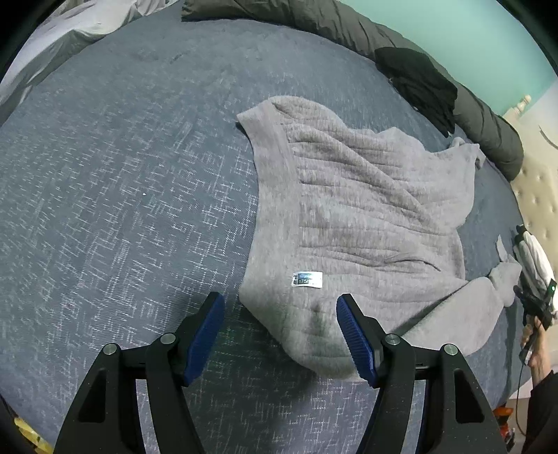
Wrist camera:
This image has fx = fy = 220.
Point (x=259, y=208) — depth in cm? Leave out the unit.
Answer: 18.9
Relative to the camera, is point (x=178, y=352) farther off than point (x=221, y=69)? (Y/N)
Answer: N.
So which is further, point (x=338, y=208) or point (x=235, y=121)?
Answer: point (x=235, y=121)
